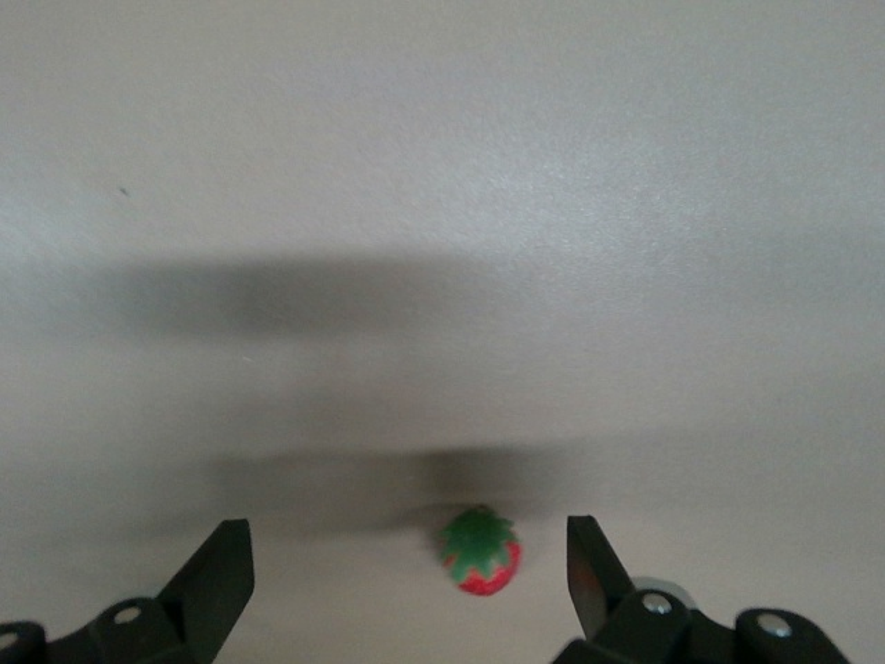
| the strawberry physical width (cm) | 2.9 |
